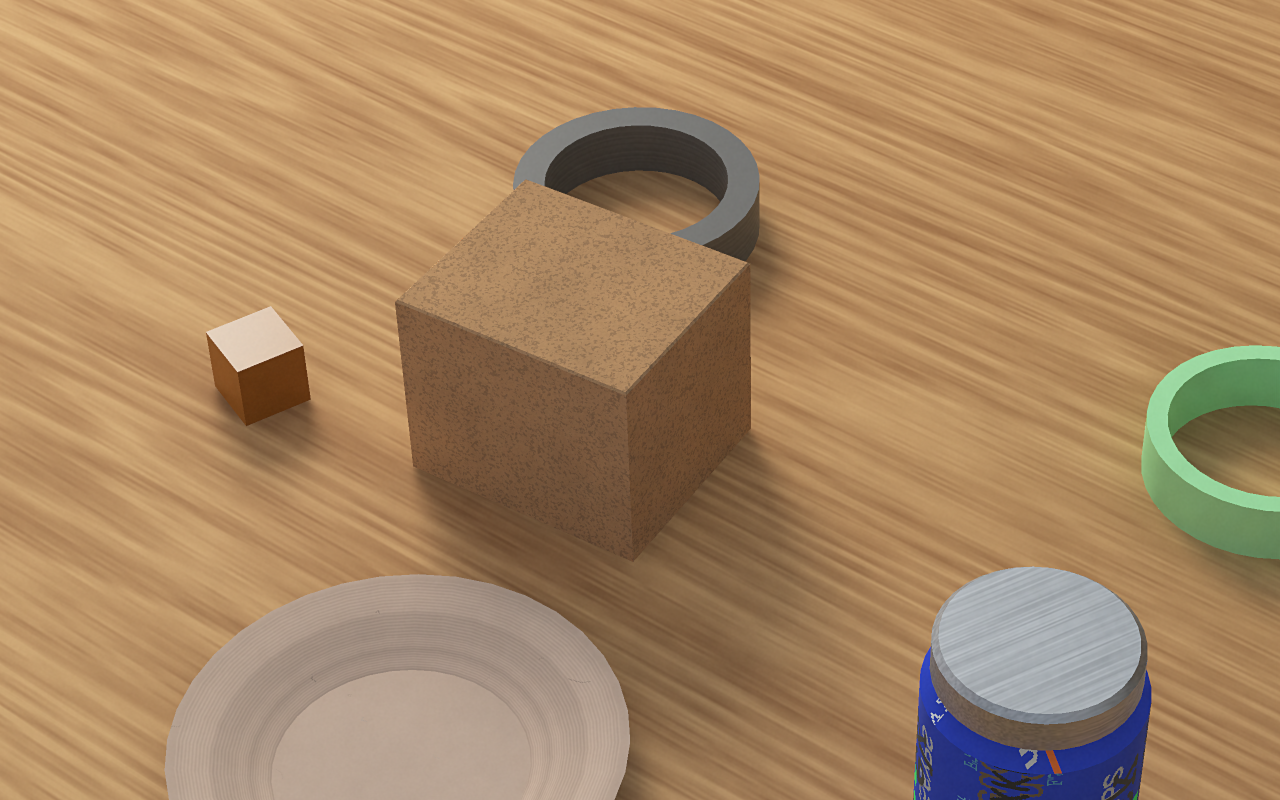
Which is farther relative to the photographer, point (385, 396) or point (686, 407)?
point (385, 396)

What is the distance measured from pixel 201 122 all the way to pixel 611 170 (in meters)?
0.186

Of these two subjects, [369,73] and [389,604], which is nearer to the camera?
[389,604]

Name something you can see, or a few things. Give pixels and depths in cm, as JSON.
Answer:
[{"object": "jar", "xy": [1033, 692], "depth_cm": 80.4}, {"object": "box", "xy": [577, 366], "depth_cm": 101.4}]

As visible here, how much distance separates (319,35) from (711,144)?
21.6 cm

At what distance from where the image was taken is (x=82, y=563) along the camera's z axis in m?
1.067

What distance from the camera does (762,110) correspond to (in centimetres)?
126.4

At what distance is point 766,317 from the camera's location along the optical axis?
116.0 centimetres

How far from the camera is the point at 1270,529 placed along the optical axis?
104.2 centimetres

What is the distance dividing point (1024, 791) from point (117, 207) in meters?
0.562

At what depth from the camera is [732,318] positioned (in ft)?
3.473

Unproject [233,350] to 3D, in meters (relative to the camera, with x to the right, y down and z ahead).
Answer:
(-0.157, -0.019, 1.111)

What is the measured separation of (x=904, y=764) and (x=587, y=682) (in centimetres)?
11.2

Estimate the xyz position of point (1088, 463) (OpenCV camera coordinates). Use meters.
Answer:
(0.170, 0.024, 1.092)

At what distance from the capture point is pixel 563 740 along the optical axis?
3.224ft

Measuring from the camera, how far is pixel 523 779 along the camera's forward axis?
978 millimetres

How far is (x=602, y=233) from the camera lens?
1070 millimetres

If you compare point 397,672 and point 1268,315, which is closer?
point 397,672
